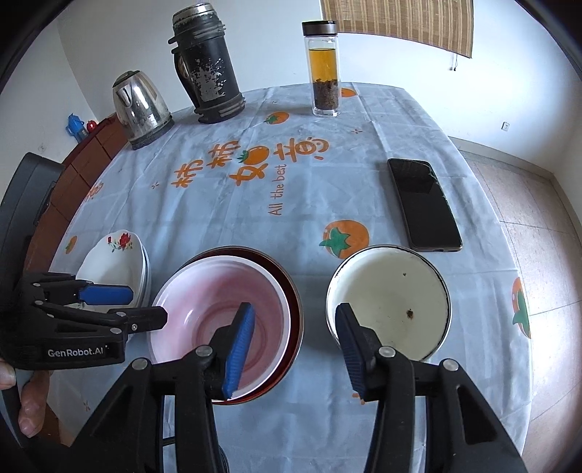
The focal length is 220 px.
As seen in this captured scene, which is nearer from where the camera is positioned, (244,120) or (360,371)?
(360,371)

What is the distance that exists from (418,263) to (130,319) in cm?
23.1

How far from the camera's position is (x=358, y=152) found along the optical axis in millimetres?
329

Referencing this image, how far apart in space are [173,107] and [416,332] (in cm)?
235.4

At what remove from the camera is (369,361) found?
7.1 centimetres

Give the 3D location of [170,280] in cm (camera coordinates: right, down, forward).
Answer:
(-10.8, 2.6, 17.5)

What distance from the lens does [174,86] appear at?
1377 millimetres

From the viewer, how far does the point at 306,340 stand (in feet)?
0.65

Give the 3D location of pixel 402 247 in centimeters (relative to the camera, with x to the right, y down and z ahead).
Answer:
(9.6, -0.2, 18.0)

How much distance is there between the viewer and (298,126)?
39.8cm

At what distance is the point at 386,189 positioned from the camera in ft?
0.92

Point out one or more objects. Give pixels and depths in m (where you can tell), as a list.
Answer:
- dark red bowl (294, 309): 0.154 m
- steel kettle (140, 109): 0.429 m
- black phone (423, 203): 0.252 m
- white floral-print ceramic plates (120, 262): 0.250 m
- worn black thermos (209, 69): 0.351 m
- glass tea bottle (325, 69)

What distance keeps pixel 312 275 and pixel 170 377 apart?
0.593 feet

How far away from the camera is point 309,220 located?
267mm

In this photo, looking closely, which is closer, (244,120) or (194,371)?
(194,371)

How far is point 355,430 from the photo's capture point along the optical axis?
14.5 cm

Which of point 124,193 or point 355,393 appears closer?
point 355,393

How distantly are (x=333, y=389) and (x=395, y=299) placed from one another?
10.5 centimetres
